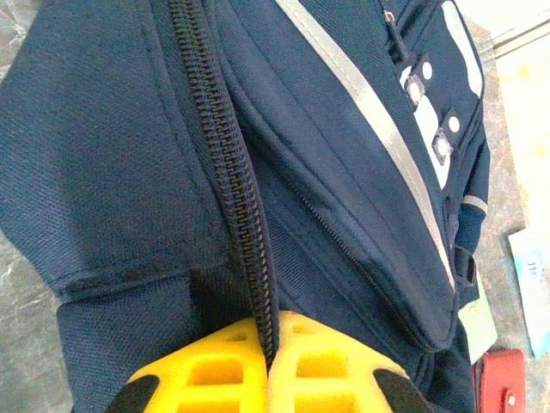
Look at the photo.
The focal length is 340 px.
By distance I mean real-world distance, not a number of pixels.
Query: Give an estimate of the distance between pixel 119,57 and pixel 271,375.
Result: Approx. 8.1 centimetres.
Query: I want to know how far pixel 271,375 is from the camera.
Result: Approx. 6.3 centimetres.
Query: Please tell me the depth of pixel 504,387 as seen from the camera.
Result: Approx. 38.6 centimetres.
Query: Tell me the distance from the camera to pixel 119,57.
Result: Approx. 8.4 centimetres.
Query: From the camera, how far is pixel 512,221?
Result: Approx. 50.0 centimetres.
